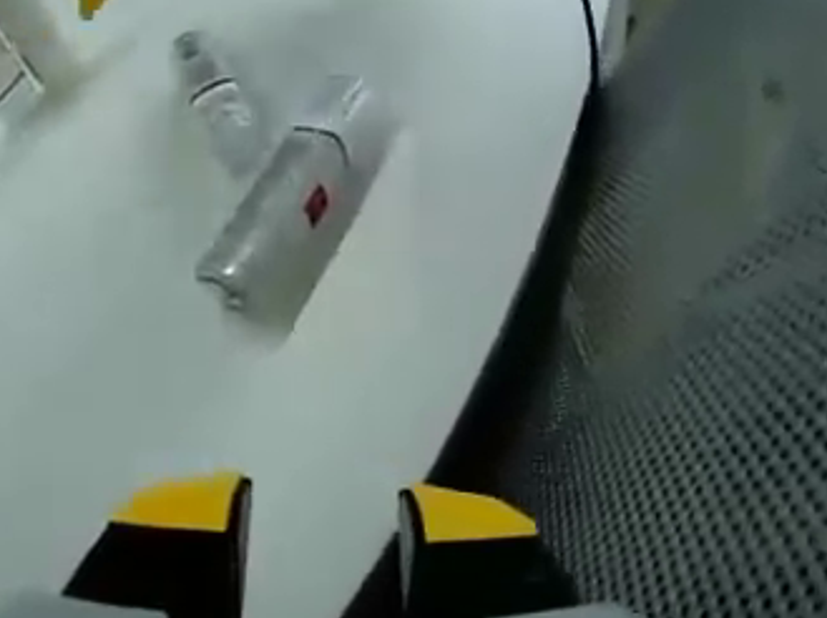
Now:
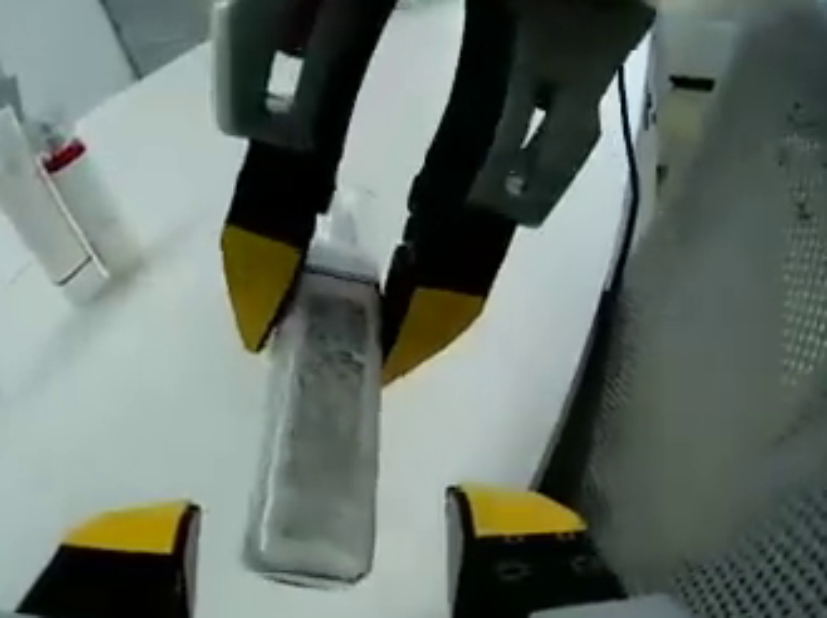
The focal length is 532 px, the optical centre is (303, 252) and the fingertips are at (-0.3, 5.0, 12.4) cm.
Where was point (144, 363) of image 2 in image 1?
[82, 176]
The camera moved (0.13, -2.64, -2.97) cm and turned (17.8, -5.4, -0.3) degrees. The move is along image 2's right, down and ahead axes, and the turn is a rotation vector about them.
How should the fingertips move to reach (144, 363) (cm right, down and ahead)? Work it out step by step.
Same point in image 1: (82, 176)
Lens distortion: too large to triangulate
Estimated depth ≈ 35.6 cm
Right of the camera ≈ -11.1 cm
Down from the camera ≈ 7.8 cm
From the fingertips = (right, down, depth) - fingertips = (-11.1, 7.8, 35.6) - (-0.3, 5.0, 12.4) = (-10.8, 2.8, 23.2) cm
Between the fingers? no
